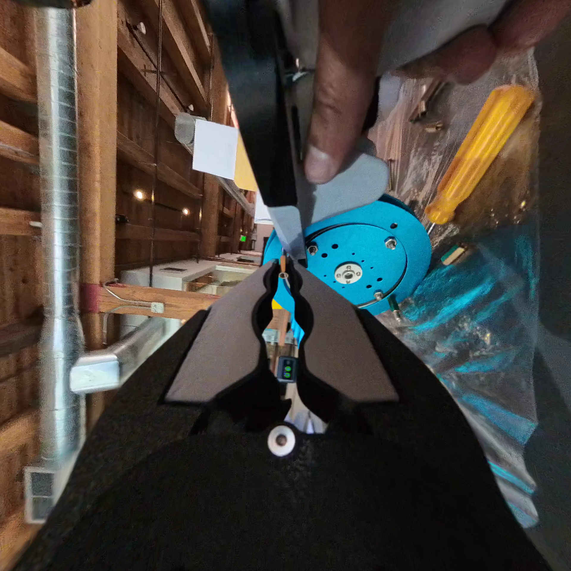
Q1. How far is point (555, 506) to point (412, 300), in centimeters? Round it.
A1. 12 cm.

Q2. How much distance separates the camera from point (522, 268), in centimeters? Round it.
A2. 11 cm.

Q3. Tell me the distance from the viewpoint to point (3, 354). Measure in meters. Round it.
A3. 2.11 m.

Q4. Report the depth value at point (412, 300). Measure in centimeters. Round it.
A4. 19 cm.

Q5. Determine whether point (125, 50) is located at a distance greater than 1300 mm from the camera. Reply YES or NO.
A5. YES.

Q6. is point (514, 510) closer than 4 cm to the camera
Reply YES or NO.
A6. NO.

